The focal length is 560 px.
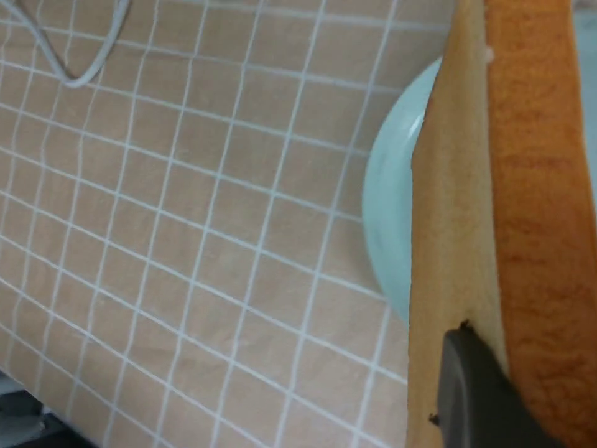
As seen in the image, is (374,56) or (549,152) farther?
(374,56)

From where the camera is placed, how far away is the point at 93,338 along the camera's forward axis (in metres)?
0.457

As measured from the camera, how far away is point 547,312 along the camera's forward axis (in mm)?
79

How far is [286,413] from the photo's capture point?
35.2 cm

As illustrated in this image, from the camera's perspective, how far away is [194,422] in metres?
0.392

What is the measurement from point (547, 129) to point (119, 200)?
412 millimetres

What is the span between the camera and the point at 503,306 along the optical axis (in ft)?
0.263

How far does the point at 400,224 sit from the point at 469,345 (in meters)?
0.215

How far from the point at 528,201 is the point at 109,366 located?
0.422m

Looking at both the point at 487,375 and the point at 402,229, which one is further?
the point at 402,229

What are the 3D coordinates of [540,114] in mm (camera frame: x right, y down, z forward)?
(36, -17, 87)

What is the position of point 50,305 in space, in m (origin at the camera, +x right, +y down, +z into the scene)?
(-0.218, 0.072, 0.491)

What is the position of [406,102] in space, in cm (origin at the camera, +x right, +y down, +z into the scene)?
(5.9, -6.7, 31.2)

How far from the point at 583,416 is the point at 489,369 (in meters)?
0.015

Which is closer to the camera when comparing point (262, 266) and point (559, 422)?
point (559, 422)

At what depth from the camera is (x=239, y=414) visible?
372 millimetres

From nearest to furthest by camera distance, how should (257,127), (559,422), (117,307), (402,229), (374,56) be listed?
(559,422) → (402,229) → (374,56) → (257,127) → (117,307)

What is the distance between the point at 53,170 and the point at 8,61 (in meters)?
0.143

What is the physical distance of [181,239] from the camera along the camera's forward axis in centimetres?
41.5

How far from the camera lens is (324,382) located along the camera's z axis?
13.36 inches

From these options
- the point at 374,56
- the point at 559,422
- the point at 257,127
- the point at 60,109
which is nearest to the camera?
the point at 559,422

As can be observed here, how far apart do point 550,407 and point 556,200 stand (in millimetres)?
29

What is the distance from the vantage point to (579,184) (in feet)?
0.272
